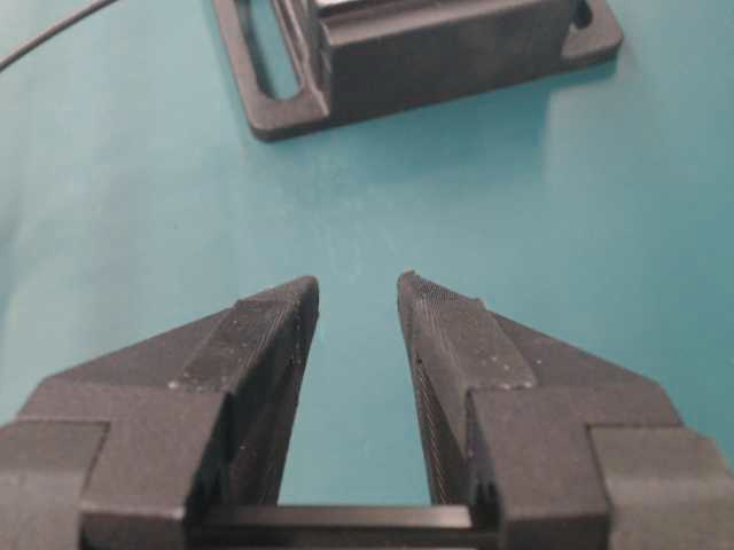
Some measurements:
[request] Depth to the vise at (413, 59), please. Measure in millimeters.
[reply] 294 mm
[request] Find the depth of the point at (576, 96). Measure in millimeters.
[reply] 326 mm
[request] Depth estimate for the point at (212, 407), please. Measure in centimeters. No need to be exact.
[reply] 8 cm
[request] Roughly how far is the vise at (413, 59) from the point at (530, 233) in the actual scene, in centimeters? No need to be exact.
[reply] 8 cm
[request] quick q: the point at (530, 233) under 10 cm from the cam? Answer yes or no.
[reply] no
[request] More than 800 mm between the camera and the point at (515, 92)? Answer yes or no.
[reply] no
